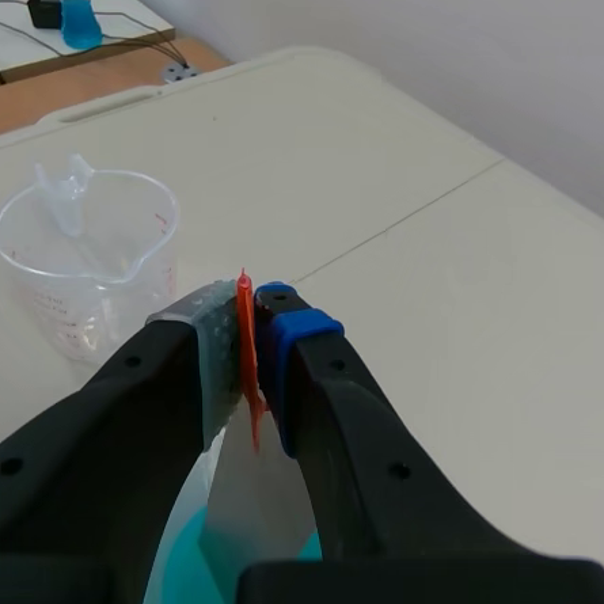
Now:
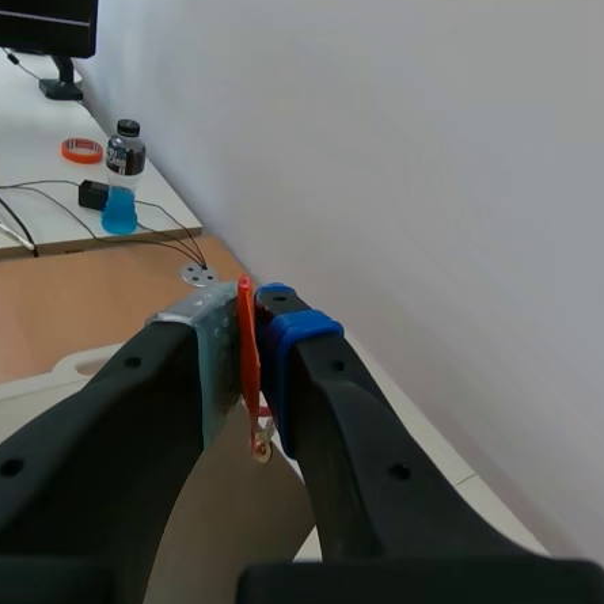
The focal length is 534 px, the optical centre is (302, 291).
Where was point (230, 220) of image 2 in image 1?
[201, 9]
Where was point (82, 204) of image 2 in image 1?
[37, 25]
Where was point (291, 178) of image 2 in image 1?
out of view
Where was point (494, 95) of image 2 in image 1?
out of view
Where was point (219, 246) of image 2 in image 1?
[198, 46]
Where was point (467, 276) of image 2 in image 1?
out of view
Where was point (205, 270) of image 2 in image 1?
[187, 69]
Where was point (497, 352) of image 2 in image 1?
[517, 46]
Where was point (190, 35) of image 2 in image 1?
out of view
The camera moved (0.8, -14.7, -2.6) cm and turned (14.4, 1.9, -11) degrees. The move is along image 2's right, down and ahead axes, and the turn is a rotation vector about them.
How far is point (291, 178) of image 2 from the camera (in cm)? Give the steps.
In image 1: out of view, so can't triangulate
Depth by eye ≈ 92.0 cm
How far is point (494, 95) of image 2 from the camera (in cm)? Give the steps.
In image 1: out of view, so can't triangulate
Depth by eye ≈ 60.7 cm
